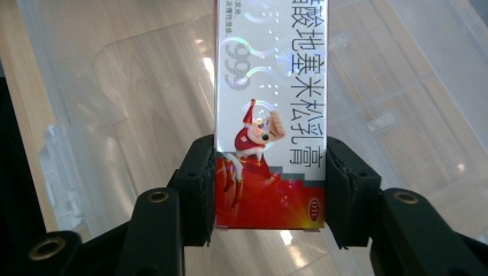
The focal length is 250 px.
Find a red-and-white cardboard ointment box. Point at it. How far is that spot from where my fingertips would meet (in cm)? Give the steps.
Where the fingertips would meet: at (263, 152), depth ≈ 11.2 cm
Red-and-white cardboard ointment box: at (272, 31), depth ≈ 9.1 cm
Forward = object depth − fingertip depth = 9.1 − 11.2 = -2.1 cm
Right of the fingertips ≈ 0.2 cm
Down from the fingertips ≈ -4.5 cm
Distance = √(forward² + right² + down²) = √((-2.1)² + 0.2² + (-4.5)²) = 5.0 cm
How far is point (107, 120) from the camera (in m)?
0.264
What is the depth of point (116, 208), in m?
0.243
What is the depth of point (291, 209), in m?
0.089
